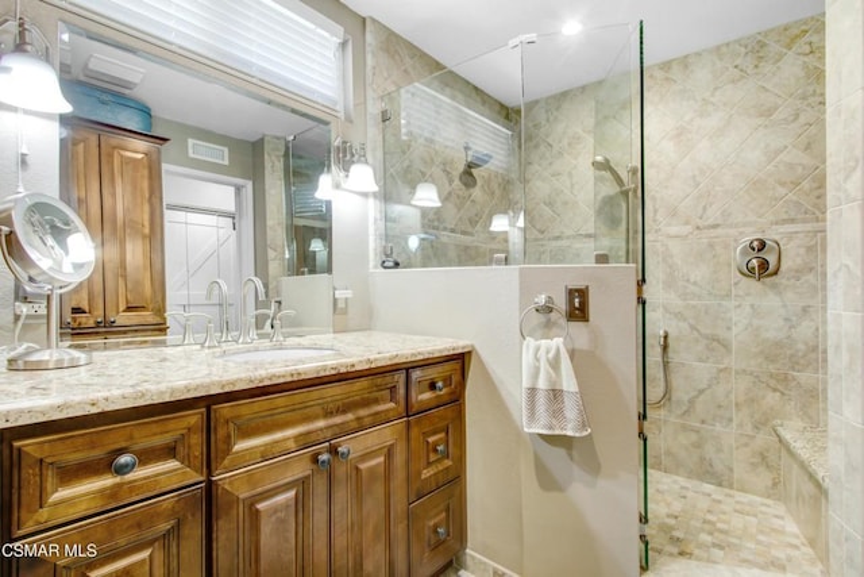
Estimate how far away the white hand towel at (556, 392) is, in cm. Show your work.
Edges: (555, 337), (555, 435)
Actual span ≈ 33.5 cm
Apparent span = 435 - 337 = 98 px
Focal length ≈ 410 px
Depth = focal length · actual span / apparent span = 410 · 33.5 / 98 = 140.2 cm
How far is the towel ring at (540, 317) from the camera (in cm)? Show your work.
Edges: (518, 325), (568, 325)
Actual span ≈ 17.8 cm
Apparent span = 568 - 518 = 50 px
Depth = focal length · actual span / apparent span = 410 · 17.8 / 50 = 146.0 cm
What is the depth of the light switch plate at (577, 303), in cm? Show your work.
Edges: (577, 285), (577, 322)
Actual span ≈ 12.9 cm
Apparent span = 322 - 285 = 37 px
Depth = focal length · actual span / apparent span = 410 · 12.9 / 37 = 142.9 cm
